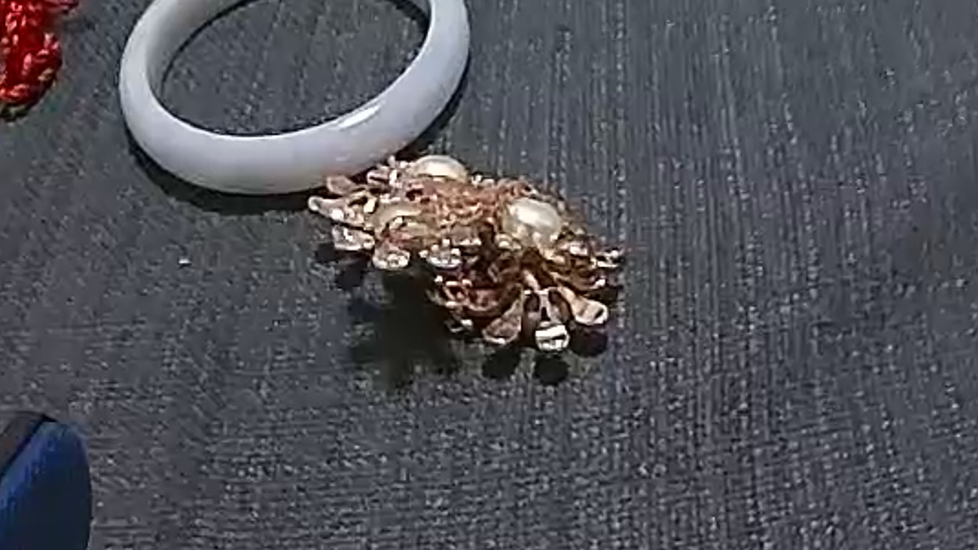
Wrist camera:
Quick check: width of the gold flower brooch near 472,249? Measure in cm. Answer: I'd estimate 2.3 centimeters.
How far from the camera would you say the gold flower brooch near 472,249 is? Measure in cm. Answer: It's 16.6 centimeters away.
